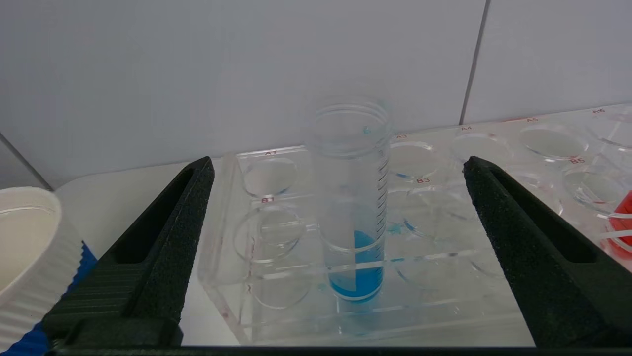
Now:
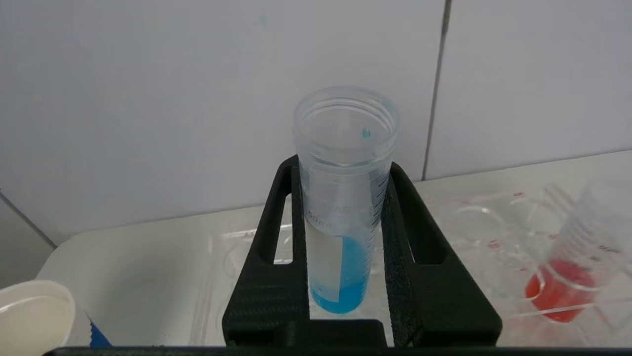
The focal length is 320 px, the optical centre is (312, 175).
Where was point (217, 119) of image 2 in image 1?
[231, 39]
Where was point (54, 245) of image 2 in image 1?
[51, 189]
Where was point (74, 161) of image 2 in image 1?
[69, 89]
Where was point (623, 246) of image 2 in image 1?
out of view
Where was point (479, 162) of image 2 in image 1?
[519, 105]
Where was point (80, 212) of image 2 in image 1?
[77, 154]
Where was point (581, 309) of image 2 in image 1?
out of view
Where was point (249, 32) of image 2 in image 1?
out of view
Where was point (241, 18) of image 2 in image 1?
out of view
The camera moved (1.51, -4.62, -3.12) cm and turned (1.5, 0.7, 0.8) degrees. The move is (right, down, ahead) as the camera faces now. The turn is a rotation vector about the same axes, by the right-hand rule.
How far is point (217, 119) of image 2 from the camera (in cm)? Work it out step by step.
Match in image 1: (231, 39)
Lens distortion: small
Corrected for the turn = (231, 39) rotated by (-1.5, -0.7, -0.8) degrees = (226, 50)
Parallax in y = 50 - 119 = -69 px
Pixels from centre = 50 - 175 = -125 px
Depth = (focal length * move down - pixels from centre * move ahead) / parallax = (320 * (-4.62) - (-125) * (-3.12)) / (-69) = (-1478.4 - 390) / (-69) = -1868.4 / (-69) = 27.1 cm
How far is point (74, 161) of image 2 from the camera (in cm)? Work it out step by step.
Match in image 1: (69, 89)
Lens distortion: small
Corrected for the turn = (69, 89) rotated by (-1.5, -0.7, -0.8) degrees = (63, 101)
Parallax in y = 101 - 161 = -60 px
Pixels from centre = 101 - 175 = -74 px
Depth = (focal length * move down - pixels from centre * move ahead) / parallax = (320 * (-4.62) - (-74) * (-3.12)) / (-60) = (-1478.4 - 230.88) / (-60) = -1709.28 / (-60) = 28.5 cm
